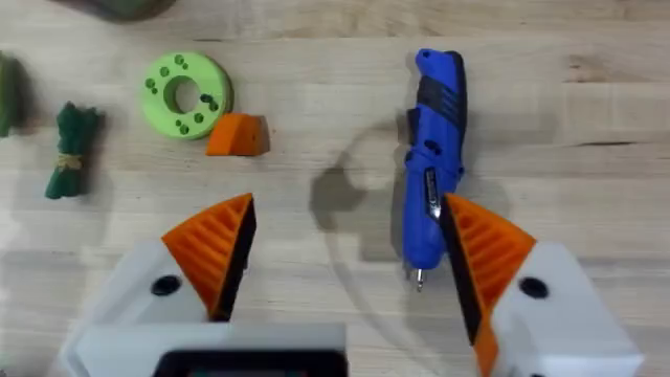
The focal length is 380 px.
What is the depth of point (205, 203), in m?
0.408
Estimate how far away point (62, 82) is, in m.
0.413
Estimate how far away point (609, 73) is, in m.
0.365
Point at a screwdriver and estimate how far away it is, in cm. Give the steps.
Position in the image: (431, 157)
Opposite edges: (427, 269), (441, 51)
Size in the image = √((441 - 427)² + (269 - 51)²) = 218 px
Real size ≈ 19.8 cm
Distance from the camera = focal length × real size / size in the image = 380 × 19.8 / 218 = 34.5 cm
